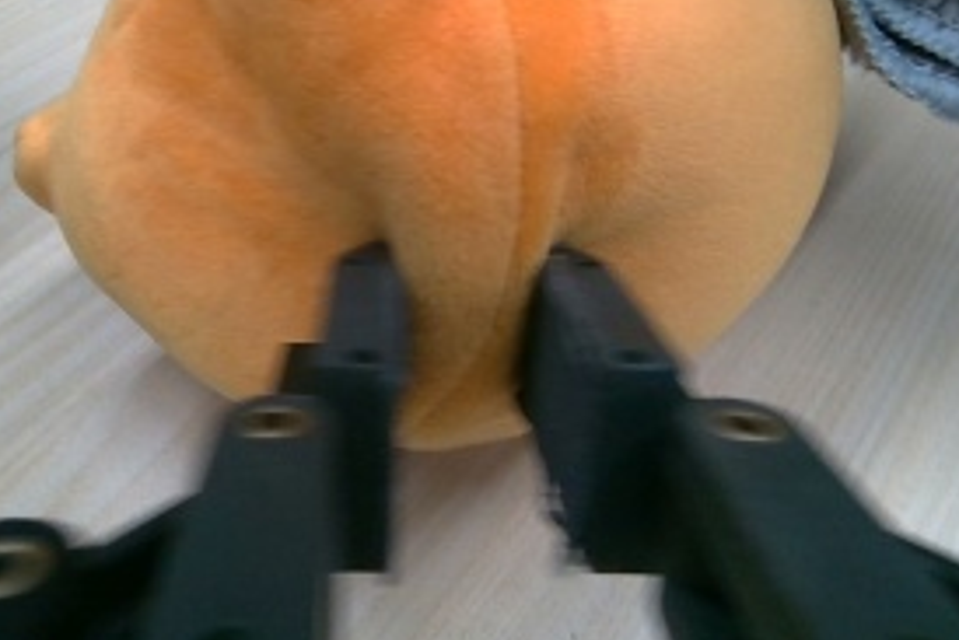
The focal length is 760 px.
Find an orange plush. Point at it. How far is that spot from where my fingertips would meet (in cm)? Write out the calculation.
Where the fingertips would meet: pixel (463, 320), depth ≈ 11.4 cm
Orange plush: pixel (474, 57), depth ≈ 10.3 cm
Ahead = object depth − fingertip depth = 10.3 − 11.4 = -1.1 cm
Right of the fingertips ≈ 0.1 cm
Down from the fingertips ≈ -3.6 cm
Straight-line distance = √(ahead² + right² + down²) = √((-1.1)² + 0.1² + (-3.6)²) = 3.8 cm
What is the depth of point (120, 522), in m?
0.15
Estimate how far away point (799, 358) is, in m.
0.18
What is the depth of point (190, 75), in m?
0.10
